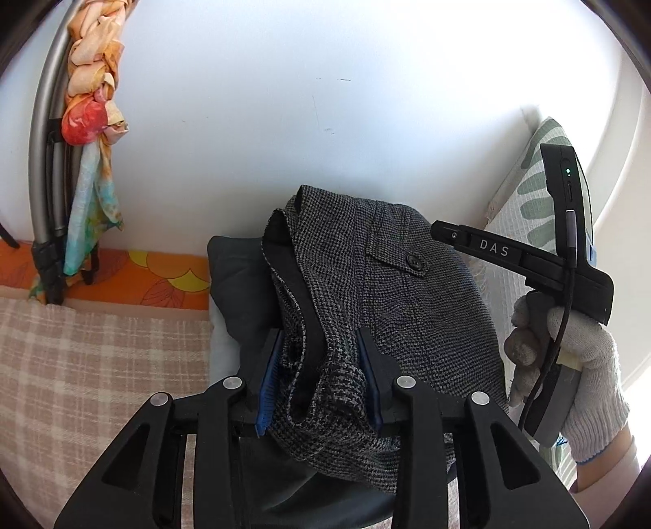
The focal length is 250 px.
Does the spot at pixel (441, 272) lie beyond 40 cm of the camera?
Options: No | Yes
No
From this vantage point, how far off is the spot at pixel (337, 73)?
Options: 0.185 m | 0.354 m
0.185 m
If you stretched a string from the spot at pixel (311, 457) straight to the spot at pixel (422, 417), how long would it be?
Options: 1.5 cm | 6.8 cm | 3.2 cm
6.8 cm
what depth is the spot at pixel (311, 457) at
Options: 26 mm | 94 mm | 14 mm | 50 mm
94 mm
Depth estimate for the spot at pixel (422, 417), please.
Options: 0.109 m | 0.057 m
0.057 m
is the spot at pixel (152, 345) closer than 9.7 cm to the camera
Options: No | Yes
No
